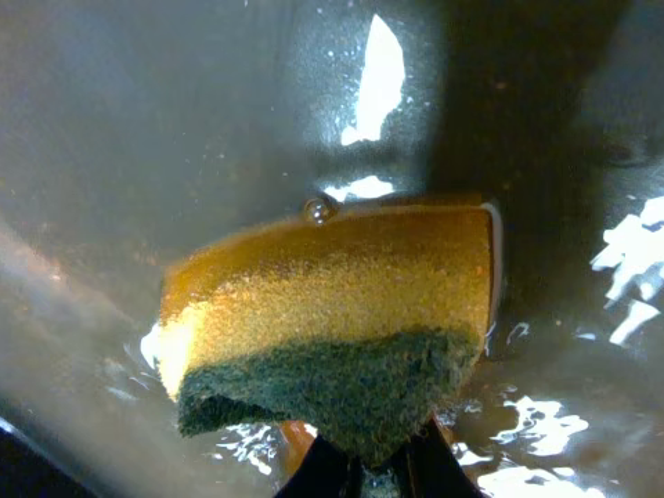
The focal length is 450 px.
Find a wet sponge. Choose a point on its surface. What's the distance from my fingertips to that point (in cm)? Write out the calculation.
Where the fingertips would meet: at (376, 412), depth ≈ 9.5 cm
Wet sponge: at (334, 311), depth ≈ 7.2 cm
Ahead = object depth - fingertip depth = 7.2 - 9.5 = -2.3 cm
Right of the fingertips ≈ -0.7 cm
Down from the fingertips ≈ -2.5 cm
Total distance = √(ahead² + right² + down²) = √((-2.3)² + (-0.7)² + (-2.5)²) = 3.5 cm
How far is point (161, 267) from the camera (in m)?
0.086
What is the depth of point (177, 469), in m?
0.119
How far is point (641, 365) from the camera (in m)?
0.081
